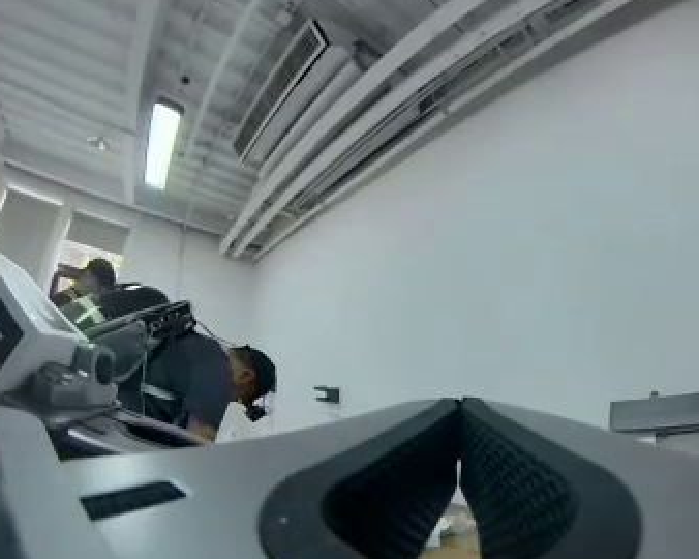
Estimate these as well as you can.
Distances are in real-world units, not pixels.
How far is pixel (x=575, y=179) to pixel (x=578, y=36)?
around 2.6 ft

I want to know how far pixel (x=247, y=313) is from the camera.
around 12.6 ft

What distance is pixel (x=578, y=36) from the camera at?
around 3.0 ft

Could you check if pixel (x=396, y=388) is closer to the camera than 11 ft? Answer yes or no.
yes

